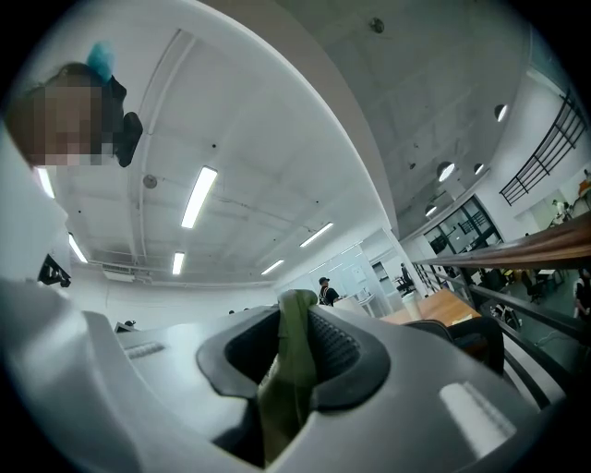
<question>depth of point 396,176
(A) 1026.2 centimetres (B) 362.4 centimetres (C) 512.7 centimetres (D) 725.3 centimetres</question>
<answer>(B)</answer>
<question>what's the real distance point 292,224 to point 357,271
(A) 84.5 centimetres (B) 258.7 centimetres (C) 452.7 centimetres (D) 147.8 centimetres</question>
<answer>(B)</answer>
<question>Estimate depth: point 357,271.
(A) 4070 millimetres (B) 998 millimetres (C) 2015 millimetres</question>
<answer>(A)</answer>
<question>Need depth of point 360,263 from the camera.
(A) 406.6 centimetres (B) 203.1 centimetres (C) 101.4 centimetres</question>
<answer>(A)</answer>
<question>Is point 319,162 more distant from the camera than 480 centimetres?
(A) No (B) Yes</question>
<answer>(A)</answer>
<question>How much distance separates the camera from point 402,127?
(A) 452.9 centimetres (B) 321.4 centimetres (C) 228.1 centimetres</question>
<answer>(C)</answer>
